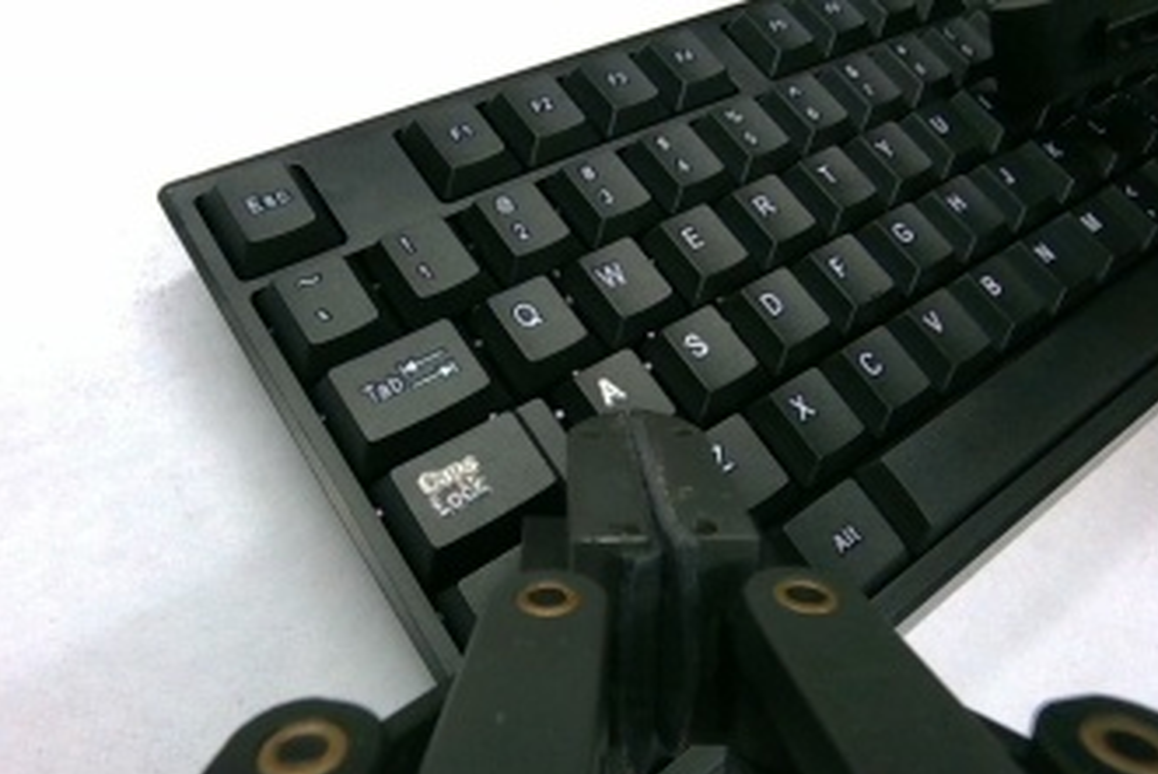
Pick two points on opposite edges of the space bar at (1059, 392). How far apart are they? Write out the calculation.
Real span ~ 1.6 cm
Edge pixels: (1030, 352), (1080, 420)
Apparent span = sqrt((1080 - 1030)**2 + (420 - 352)**2) = 84 px
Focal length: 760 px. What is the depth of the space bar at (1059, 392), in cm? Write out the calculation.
Depth = focal length * real span / apparent span = 760 * 1.6 / 84 = 14.5 cm
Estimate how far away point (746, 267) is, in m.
0.14
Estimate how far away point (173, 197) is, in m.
0.13
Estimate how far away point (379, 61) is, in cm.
17.9
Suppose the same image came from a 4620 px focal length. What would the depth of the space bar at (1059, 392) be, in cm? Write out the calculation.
Depth = focal length * real span / apparent span = 4620 * 1.6 / 84 = 88.0 cm
